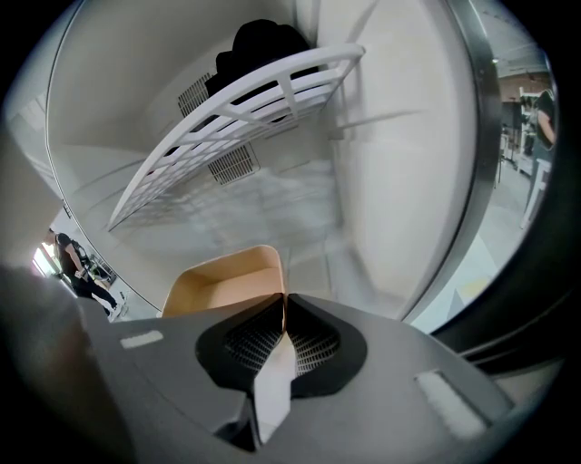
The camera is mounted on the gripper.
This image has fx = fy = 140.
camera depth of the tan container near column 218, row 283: 16.4 cm
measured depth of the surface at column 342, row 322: 6.6 cm
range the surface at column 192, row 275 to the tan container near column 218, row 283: 3.6 cm
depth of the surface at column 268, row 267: 15.9 cm
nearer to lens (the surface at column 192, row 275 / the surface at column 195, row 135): The surface at column 195, row 135
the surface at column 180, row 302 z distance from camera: 13.9 cm
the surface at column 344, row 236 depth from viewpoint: 23.0 cm
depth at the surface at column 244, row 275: 16.1 cm
